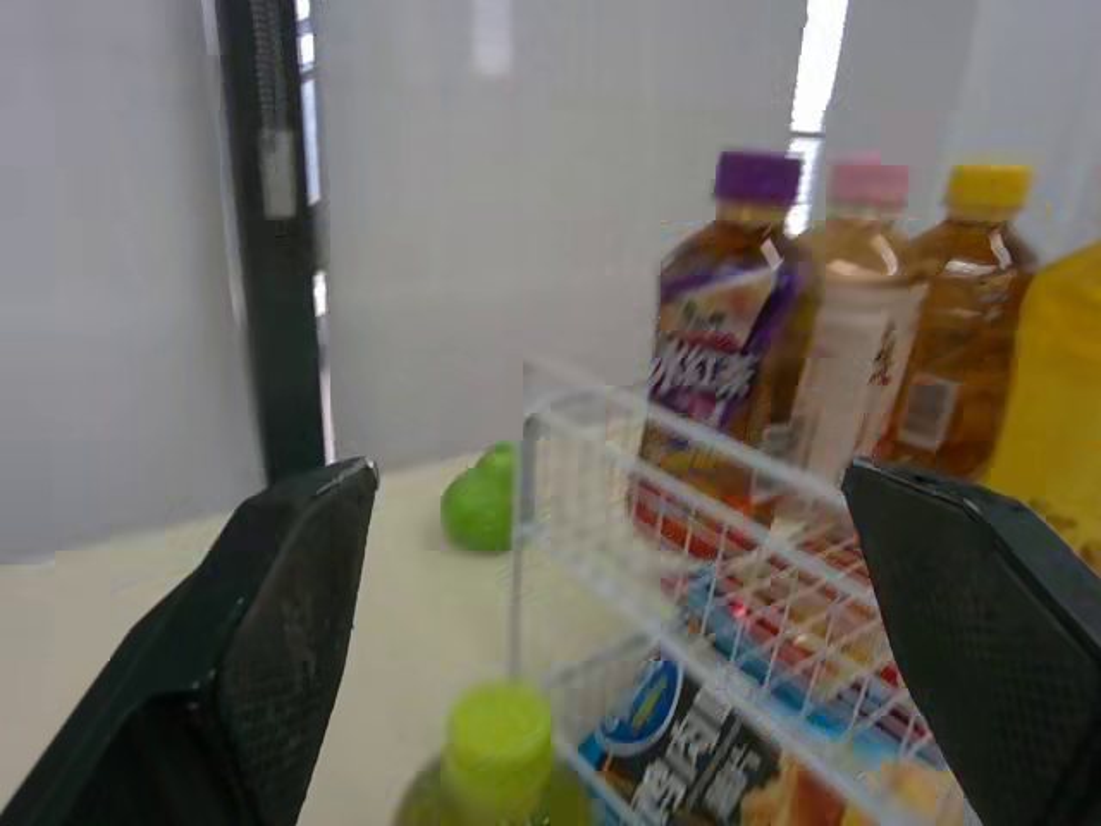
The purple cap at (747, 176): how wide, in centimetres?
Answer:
1.6 cm
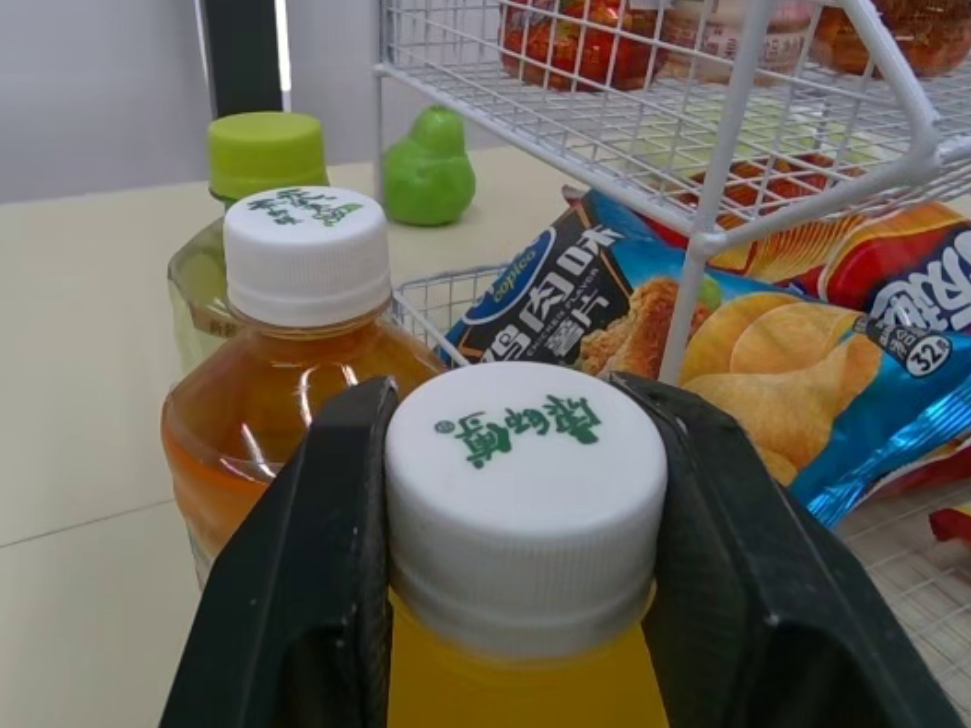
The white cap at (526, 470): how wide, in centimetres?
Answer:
2.7 cm
